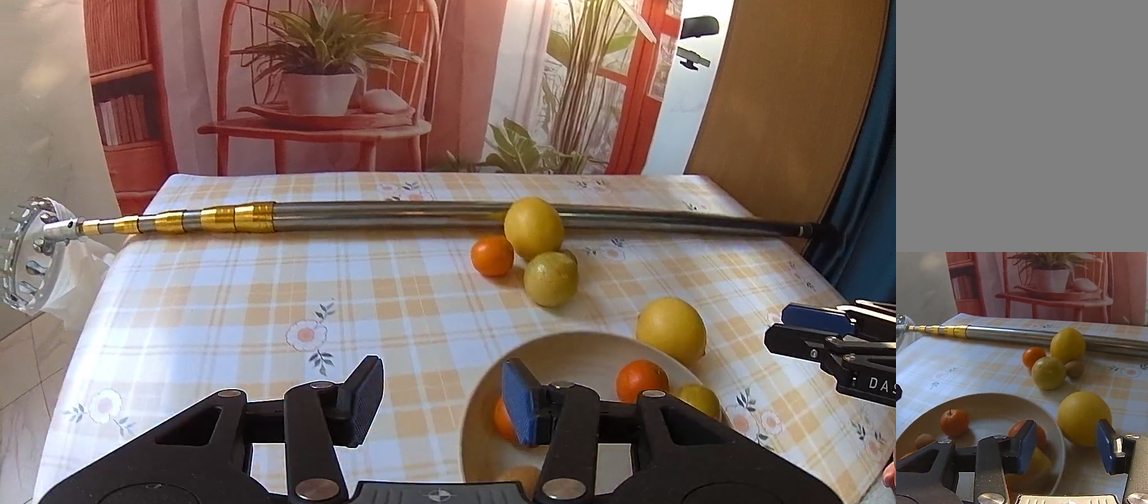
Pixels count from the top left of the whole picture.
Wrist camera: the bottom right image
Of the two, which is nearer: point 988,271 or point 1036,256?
point 1036,256

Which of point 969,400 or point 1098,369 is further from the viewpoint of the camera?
point 1098,369

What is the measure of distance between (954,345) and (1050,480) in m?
0.407

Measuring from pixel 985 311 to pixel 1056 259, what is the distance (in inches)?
16.02

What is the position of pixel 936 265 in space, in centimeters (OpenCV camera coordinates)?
(-47.9, -58.8, 121.6)

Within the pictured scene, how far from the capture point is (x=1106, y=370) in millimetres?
372

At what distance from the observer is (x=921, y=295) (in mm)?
1291

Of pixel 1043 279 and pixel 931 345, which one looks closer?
pixel 931 345

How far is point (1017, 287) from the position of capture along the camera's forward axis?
0.931m

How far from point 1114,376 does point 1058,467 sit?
192mm

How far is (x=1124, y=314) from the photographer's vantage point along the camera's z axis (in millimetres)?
767

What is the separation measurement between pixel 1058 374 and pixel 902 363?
0.361 metres

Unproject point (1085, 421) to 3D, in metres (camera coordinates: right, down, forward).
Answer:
(0.059, 0.042, 0.234)

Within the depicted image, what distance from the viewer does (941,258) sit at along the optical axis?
1.200 m

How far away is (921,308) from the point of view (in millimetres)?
1328

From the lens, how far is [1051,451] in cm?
24.3

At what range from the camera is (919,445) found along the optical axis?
27.3cm
